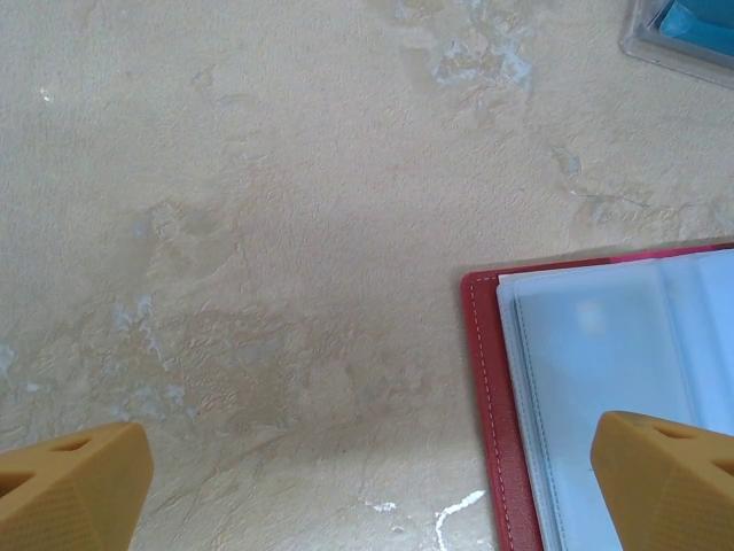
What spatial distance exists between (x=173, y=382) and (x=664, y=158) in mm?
206

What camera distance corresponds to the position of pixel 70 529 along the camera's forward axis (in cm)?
7.5

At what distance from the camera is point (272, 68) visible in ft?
0.572

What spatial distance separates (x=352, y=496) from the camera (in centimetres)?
15.0

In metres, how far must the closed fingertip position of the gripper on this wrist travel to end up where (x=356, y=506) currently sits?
0.072

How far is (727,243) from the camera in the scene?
174mm

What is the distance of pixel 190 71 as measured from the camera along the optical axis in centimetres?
17.2

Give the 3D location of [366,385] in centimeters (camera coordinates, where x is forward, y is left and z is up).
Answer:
(15.7, -0.1, -3.9)

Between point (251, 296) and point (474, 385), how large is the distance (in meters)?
0.085

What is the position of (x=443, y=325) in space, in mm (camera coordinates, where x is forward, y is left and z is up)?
(162, -29, -19)

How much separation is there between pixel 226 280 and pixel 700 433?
13.8cm

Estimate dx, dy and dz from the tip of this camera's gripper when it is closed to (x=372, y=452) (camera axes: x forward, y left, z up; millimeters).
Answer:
(59, -3, -28)

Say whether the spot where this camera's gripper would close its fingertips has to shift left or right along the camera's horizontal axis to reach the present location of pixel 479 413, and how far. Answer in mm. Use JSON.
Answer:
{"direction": "right", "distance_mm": 41}

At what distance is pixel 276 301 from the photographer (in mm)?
160

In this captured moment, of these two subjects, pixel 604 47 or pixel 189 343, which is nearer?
pixel 189 343

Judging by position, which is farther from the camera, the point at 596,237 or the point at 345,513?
the point at 596,237

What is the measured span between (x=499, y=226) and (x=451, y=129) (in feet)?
0.140

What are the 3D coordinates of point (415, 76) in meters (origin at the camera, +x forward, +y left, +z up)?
(0.178, -0.021, 0.078)

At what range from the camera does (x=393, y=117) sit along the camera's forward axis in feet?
0.571

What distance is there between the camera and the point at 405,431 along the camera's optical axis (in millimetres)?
155

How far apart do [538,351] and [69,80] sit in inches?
7.88

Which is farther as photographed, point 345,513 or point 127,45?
point 127,45

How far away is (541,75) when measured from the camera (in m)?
0.181

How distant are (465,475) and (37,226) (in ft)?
0.574

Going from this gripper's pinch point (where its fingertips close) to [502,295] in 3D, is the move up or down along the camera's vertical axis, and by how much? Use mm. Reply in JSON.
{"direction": "up", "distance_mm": 26}
